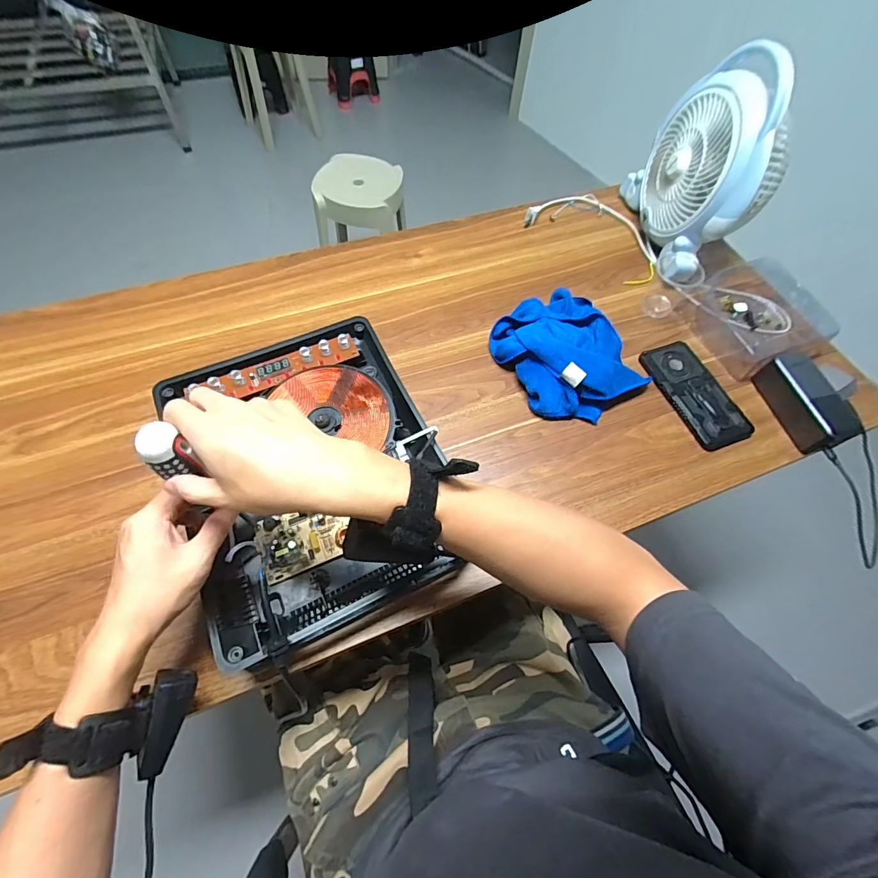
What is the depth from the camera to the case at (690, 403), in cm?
60.5
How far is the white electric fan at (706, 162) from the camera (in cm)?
66.5
